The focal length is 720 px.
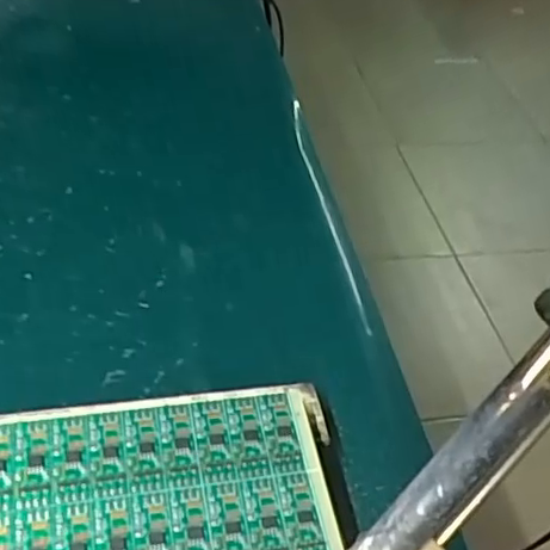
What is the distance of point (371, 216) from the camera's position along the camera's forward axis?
192.1cm

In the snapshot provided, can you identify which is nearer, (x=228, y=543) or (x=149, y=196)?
(x=228, y=543)

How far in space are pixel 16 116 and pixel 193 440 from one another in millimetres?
263

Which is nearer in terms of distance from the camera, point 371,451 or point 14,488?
point 14,488

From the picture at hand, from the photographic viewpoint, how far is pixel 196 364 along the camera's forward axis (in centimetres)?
30.7

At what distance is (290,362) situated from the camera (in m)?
0.314

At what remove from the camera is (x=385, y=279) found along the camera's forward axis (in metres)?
1.344

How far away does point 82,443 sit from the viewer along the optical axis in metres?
0.238

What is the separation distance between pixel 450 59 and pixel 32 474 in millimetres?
1969

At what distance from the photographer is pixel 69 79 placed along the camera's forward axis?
45.5 cm

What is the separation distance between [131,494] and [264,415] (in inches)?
2.14

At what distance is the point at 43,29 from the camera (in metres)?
0.500

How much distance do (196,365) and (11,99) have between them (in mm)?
226

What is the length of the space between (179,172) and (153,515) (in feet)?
0.704

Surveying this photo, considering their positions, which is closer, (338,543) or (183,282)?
(338,543)

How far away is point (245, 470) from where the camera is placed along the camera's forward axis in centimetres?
23.8

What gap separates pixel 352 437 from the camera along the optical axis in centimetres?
28.6

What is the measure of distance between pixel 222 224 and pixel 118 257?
56 mm

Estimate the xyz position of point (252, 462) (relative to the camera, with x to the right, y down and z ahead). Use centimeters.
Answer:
(-0.8, 6.4, 24.1)

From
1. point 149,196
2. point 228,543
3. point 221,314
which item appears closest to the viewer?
point 228,543

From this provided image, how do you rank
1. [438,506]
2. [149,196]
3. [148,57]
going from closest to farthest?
[438,506]
[149,196]
[148,57]

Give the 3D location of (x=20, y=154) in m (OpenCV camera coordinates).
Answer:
(-0.140, -0.066, 0.400)

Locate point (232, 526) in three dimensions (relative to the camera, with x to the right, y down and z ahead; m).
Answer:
(-0.014, 0.081, 0.224)
